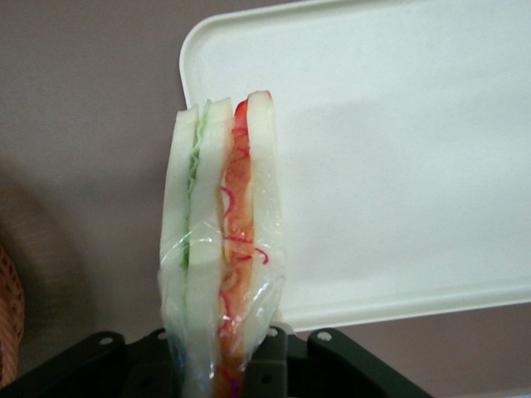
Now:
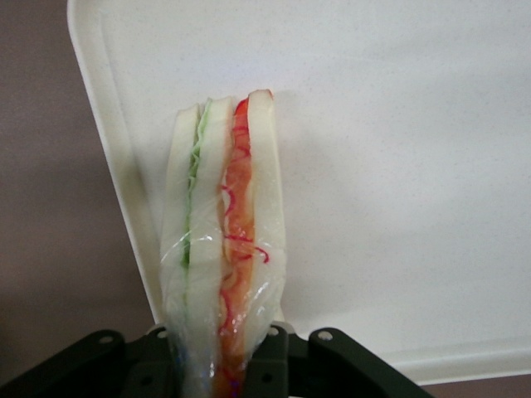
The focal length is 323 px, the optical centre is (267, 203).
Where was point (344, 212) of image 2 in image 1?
[356, 190]
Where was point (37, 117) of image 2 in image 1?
[146, 123]
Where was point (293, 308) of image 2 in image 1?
[318, 260]
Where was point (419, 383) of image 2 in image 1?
[409, 317]
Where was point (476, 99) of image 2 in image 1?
[445, 113]
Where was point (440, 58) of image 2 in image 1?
[420, 86]
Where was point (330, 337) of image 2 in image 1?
on the gripper
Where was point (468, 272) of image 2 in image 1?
[443, 234]
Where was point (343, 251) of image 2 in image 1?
[355, 219]
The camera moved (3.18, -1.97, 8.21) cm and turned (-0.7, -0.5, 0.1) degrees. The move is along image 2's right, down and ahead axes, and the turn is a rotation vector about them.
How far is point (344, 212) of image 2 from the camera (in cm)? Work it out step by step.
Match in image 1: (356, 190)
Lens distortion: small
Without the rotation = (356, 190) rotated by (0.7, 0.5, -0.1) degrees = (359, 186)
Shift in y = 186 - 212 = -26 px
Pixels from centre = 186 - 203 = -17 px
Depth = (focal length * move down - pixels from centre * move ahead) / shift = (323 * (-1.97) - (-17) * 8.21) / (-26) = (-636.31 - (-139.57)) / (-26) = -496.74 / (-26) = 19.1 cm
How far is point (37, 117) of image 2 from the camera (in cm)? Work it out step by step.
Match in image 1: (146, 123)
Lens distortion: small
Without the rotation = (146, 123) rotated by (0.7, 0.5, -0.1) degrees = (149, 119)
Shift in x = 149 - 37 = 112 px
Pixels from centre = 149 - 267 = -118 px
Depth = (focal length * move right - pixels from centre * move ahead) / shift = (323 * 3.18 - (-118) * 8.21) / 112 = (1027.14 - (-968.78)) / 112 = 1995.92 / 112 = 17.8 cm
